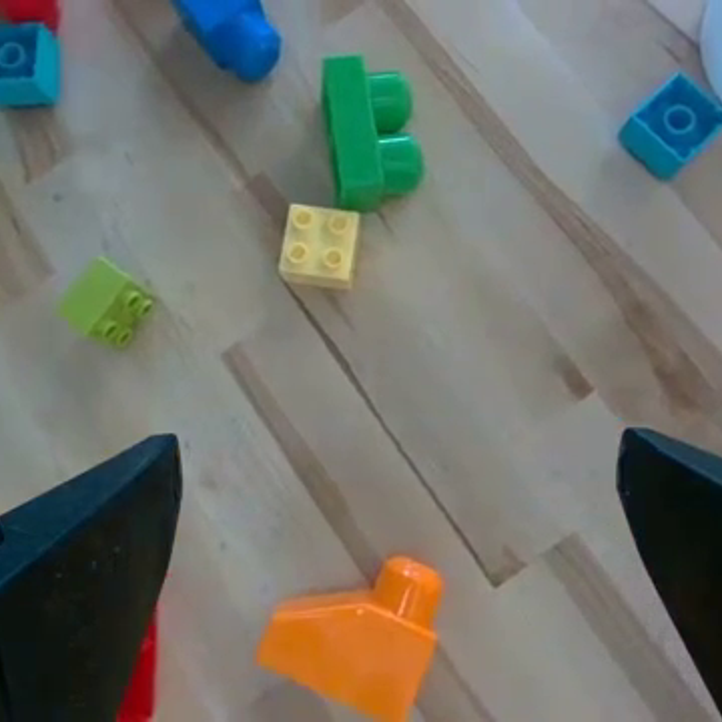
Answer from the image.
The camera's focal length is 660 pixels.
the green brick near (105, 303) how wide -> 3.2 cm
